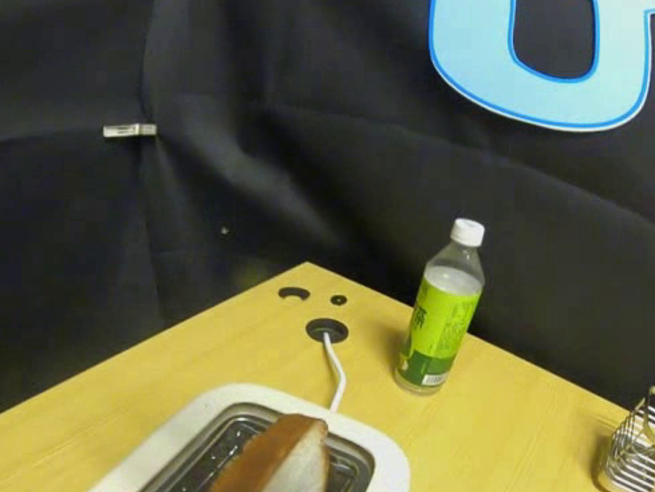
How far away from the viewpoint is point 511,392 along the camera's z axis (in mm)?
473

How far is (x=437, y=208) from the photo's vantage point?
24.13 inches

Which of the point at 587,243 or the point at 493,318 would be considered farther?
the point at 493,318

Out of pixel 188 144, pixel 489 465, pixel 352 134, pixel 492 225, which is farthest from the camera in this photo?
pixel 188 144

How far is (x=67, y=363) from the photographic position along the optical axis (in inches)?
26.72

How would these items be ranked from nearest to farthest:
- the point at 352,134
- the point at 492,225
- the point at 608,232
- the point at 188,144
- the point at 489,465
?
the point at 489,465
the point at 608,232
the point at 492,225
the point at 352,134
the point at 188,144

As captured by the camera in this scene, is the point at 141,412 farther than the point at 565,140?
No

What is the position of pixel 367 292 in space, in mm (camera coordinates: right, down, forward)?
(63, 82, 676)

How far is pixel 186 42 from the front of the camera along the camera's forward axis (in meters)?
0.694

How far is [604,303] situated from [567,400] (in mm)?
155

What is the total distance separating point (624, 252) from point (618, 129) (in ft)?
0.587

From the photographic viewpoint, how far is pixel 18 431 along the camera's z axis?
1.049 ft

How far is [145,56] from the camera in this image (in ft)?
2.219

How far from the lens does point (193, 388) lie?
41.9 centimetres

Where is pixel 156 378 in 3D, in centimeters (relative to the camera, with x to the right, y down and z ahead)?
(-18.6, 15.9, 42.7)

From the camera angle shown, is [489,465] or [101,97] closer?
[489,465]

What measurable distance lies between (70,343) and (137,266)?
214 millimetres

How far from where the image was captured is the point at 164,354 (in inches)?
18.52

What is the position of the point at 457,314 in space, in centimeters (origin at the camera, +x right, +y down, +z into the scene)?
(12.9, 7.3, 41.7)

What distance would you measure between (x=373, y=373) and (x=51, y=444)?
0.361 m

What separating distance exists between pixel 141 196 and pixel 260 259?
26.5 cm

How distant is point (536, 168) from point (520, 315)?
23.7 cm

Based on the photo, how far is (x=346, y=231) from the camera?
71.2 centimetres
